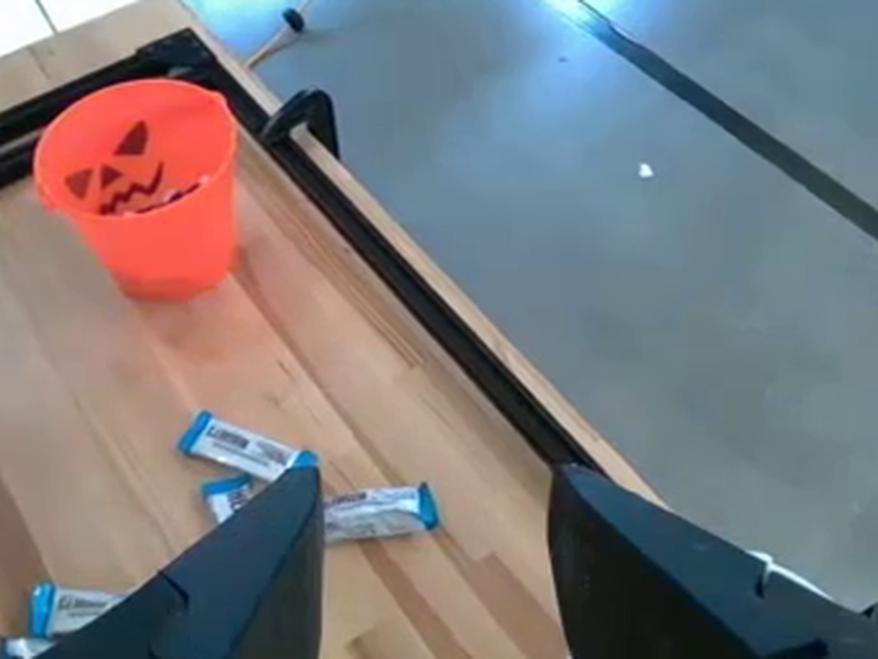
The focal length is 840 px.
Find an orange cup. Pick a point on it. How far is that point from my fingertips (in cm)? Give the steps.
Where the fingertips would meet: at (451, 499), depth ~ 10.9 cm
Orange cup: at (137, 148), depth ~ 68.3 cm
Forward = object depth - fingertip depth = 68.3 - 10.9 = 57.4 cm
Right of the fingertips ~ -20.1 cm
Down from the fingertips ~ -19.0 cm
Distance = sqrt(forward**2 + right**2 + down**2) = sqrt(57.4**2 + (-20.1)**2 + (-19.0)**2) = 63.7 cm
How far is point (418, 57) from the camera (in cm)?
220.0
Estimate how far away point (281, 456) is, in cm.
58.1
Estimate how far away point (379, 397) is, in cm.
61.4
